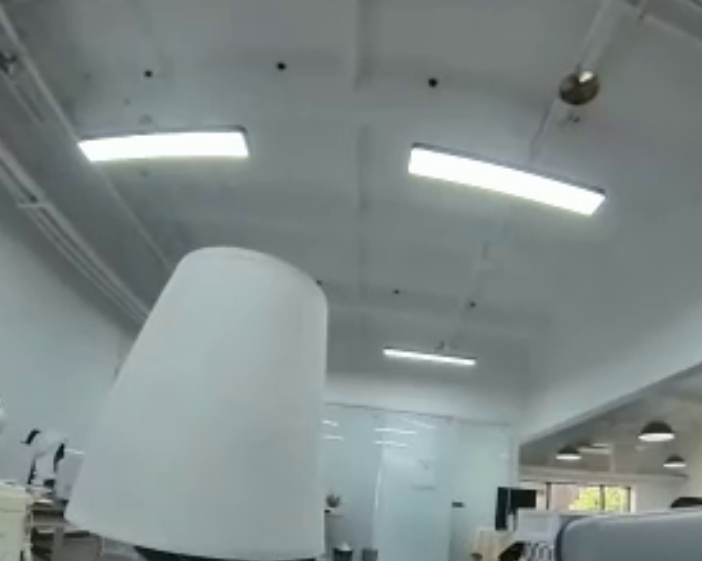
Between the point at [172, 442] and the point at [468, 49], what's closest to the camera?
point at [172, 442]
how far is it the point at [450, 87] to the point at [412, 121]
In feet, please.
1.3
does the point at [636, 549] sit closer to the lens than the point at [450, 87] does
Yep.
